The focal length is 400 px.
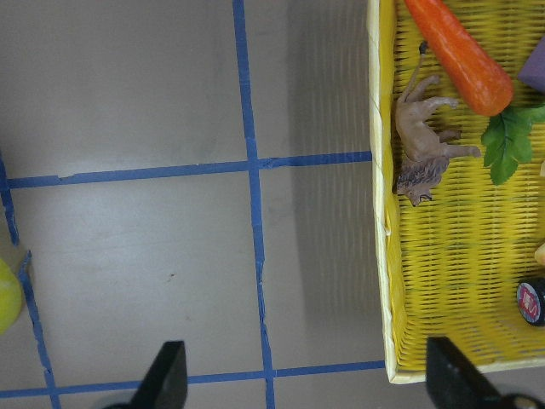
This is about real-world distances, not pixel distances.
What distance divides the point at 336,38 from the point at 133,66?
186mm

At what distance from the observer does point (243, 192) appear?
39.1cm

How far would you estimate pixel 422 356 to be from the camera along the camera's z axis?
14.77 inches

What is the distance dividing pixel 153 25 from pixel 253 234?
0.214 m

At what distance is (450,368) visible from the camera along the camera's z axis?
125 mm

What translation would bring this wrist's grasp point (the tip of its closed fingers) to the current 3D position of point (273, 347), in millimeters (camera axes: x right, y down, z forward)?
(-12, 97, 275)

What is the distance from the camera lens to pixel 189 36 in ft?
1.161

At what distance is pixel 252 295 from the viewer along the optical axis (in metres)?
0.419

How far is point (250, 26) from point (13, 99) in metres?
0.228

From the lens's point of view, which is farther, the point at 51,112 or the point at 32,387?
the point at 32,387

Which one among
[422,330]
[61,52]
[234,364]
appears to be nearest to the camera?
[61,52]

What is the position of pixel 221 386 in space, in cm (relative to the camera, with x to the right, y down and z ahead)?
(-5.8, 20.3, 44.6)

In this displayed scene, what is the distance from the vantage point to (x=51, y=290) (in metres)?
0.412

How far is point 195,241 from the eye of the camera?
0.403 metres

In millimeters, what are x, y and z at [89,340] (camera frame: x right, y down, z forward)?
(-199, 145, 428)

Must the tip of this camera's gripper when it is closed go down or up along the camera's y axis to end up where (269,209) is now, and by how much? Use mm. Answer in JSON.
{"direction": "up", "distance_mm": 55}

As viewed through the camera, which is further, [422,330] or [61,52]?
[422,330]

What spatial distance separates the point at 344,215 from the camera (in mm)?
400

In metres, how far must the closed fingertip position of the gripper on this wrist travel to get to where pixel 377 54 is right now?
0.233

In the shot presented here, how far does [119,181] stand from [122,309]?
0.454ft

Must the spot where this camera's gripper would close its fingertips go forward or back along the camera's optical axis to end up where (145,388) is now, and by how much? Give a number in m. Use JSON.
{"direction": "back", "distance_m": 0.047}

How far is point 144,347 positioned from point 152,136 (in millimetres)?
228

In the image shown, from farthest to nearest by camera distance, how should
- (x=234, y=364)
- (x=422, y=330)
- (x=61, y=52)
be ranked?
(x=234, y=364)
(x=422, y=330)
(x=61, y=52)

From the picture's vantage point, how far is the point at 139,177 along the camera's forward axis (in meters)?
0.385

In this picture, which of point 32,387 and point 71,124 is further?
point 32,387

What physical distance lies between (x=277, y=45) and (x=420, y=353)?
1.043 ft

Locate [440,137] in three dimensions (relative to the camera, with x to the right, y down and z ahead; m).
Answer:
(0.153, -0.063, 0.361)
